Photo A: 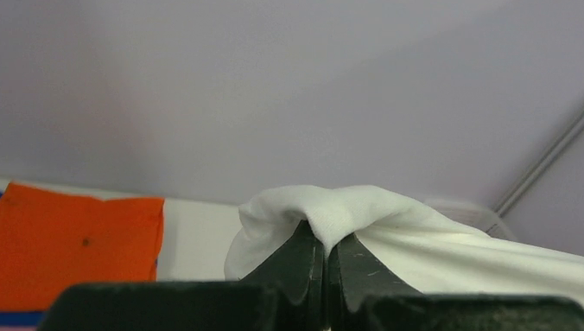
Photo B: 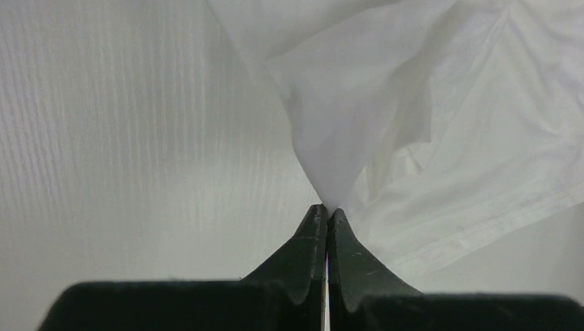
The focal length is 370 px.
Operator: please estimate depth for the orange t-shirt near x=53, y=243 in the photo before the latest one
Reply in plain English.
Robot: From the lens, the orange t-shirt near x=53, y=243 in the photo before the latest one is about 52.6 centimeters away.
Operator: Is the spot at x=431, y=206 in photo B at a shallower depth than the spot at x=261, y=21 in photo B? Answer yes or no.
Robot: no
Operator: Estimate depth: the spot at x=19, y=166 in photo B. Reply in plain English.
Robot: The camera is separated from the spot at x=19, y=166 in photo B by 19.1 centimeters.
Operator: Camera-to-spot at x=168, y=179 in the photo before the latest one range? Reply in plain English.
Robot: The depth of the spot at x=168, y=179 in the photo before the latest one is 77.0 centimeters.
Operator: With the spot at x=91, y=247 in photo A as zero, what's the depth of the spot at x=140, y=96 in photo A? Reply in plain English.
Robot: Behind the spot at x=91, y=247 in photo A, at a greater camera distance, sits the spot at x=140, y=96 in photo A, by 10.9 centimeters.
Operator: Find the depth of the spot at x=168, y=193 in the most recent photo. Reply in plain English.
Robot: Along the camera's viewing axis, the spot at x=168, y=193 in the most recent photo is 21.2 centimeters out.
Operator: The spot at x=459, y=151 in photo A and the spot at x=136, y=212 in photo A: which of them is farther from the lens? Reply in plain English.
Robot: Checking the spot at x=459, y=151 in photo A against the spot at x=136, y=212 in photo A, the farther from the camera turns out to be the spot at x=459, y=151 in photo A.
